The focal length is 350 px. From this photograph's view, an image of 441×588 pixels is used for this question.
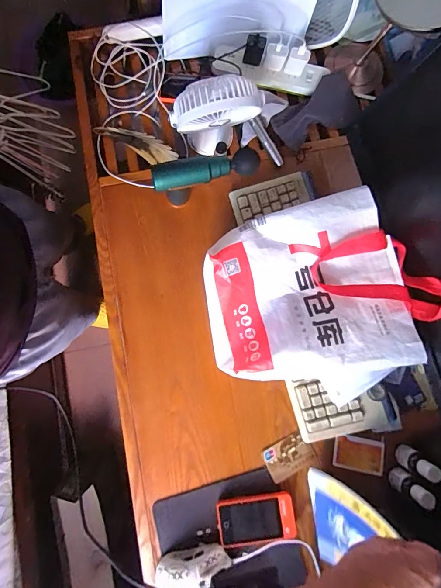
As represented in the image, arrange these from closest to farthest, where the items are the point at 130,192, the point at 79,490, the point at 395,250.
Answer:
the point at 395,250, the point at 130,192, the point at 79,490

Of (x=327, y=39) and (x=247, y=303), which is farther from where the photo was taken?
(x=327, y=39)

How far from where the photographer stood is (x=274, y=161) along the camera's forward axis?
0.689 metres

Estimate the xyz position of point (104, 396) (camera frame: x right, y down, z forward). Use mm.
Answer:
(-438, 363, 1331)

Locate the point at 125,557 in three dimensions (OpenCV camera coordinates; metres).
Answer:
(-0.279, 0.721, 1.098)

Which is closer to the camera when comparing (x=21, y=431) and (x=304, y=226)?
(x=304, y=226)

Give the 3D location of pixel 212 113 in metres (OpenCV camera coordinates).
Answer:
(-0.013, -0.287, 0.512)

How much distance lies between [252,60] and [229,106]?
25.4cm

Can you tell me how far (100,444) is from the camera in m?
1.267

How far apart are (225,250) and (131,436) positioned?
36.7cm

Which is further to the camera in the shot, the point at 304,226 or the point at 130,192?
the point at 130,192

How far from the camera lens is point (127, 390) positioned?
655mm

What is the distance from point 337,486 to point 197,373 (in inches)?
10.78

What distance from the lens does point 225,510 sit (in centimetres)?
65.0

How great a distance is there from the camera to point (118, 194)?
2.167 ft

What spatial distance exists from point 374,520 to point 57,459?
949mm

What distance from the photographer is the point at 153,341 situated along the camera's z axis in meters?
0.661

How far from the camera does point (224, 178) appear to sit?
67.4cm

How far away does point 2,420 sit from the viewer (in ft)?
2.806

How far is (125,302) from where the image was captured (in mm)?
663

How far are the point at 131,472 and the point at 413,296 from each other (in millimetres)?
551

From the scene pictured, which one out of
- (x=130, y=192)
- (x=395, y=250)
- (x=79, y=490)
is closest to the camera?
(x=395, y=250)

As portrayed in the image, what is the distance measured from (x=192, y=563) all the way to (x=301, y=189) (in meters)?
0.656
